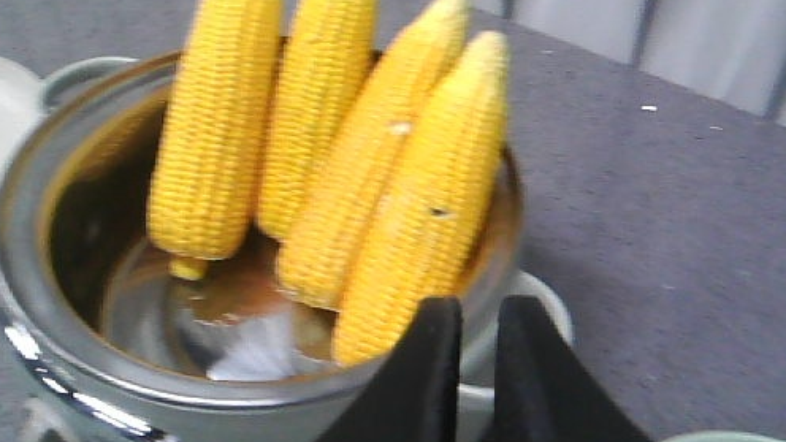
Input: Which way must you shift to be aligned with the corn cob at pixel [202, 200]: left or right?
Output: left
Input: Is the corn cob at pixel [202, 200] beyond where the jaws end up after a 20 inches advance along their pointing direction? Return a boolean.
Output: False
